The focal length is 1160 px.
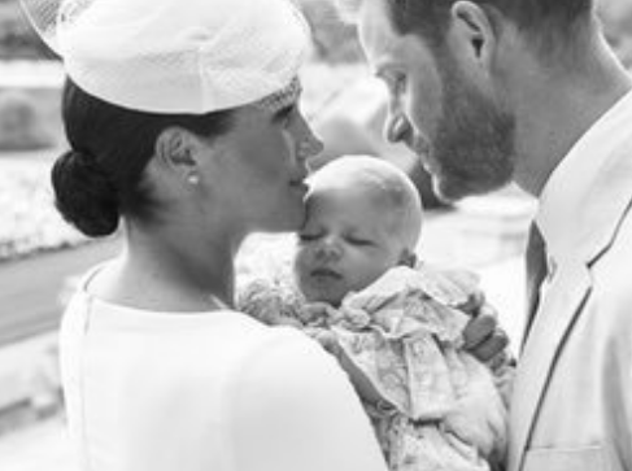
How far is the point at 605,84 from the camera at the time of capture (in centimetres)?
156

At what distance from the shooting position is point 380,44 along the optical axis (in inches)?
64.8

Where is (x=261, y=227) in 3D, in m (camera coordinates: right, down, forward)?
(-0.07, -0.01, 1.46)

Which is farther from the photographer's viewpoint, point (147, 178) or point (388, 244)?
point (388, 244)

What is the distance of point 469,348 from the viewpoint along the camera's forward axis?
5.60 ft

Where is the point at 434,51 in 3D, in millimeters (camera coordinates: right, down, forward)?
(162, -252, 1585)

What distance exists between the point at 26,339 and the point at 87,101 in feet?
39.1

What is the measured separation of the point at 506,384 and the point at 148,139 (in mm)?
661

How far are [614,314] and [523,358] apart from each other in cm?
21

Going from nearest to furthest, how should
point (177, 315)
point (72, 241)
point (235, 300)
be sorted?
point (177, 315) → point (235, 300) → point (72, 241)

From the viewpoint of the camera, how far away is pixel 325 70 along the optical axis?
3272 cm

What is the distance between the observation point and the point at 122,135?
137cm

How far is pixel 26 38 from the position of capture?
44407 millimetres

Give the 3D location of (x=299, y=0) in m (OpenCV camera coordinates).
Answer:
(-0.02, -0.32, 1.60)

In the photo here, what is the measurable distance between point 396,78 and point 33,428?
8715 millimetres

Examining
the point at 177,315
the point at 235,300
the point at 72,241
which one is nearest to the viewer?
the point at 177,315

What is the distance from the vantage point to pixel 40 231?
61.8 feet

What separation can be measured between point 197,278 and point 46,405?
9.00 m

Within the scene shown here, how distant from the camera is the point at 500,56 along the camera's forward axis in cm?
155

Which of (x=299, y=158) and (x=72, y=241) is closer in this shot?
(x=299, y=158)

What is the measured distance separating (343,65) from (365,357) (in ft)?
105

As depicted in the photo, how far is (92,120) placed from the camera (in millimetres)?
1382
